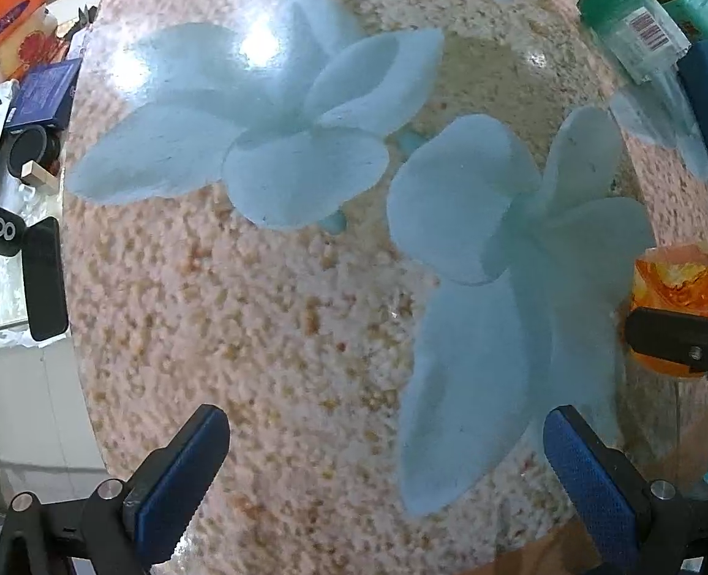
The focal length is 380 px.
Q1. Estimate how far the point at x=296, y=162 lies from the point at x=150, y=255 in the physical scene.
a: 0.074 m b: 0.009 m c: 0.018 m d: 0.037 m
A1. a

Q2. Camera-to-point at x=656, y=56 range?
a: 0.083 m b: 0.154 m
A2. b

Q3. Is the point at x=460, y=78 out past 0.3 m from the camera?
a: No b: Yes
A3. a

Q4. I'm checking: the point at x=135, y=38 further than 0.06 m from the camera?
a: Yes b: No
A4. a

